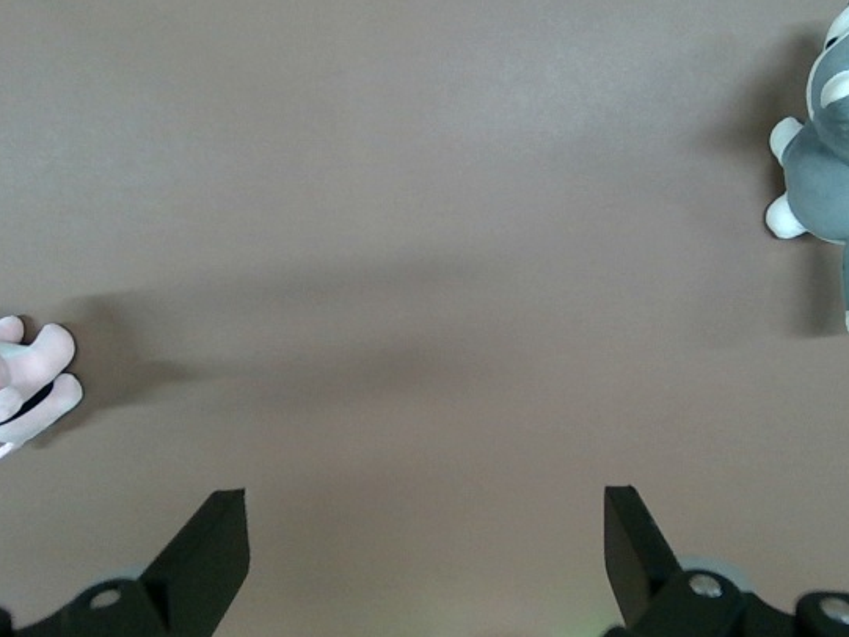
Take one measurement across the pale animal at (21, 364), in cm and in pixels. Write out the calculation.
True size ~ 12.9 cm
Endpoints: (21, 317), (21, 446)
Size in pixels = 446 - 317 = 129 px
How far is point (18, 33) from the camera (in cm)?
57.2
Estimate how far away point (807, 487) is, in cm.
62.5
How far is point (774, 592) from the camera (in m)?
0.647
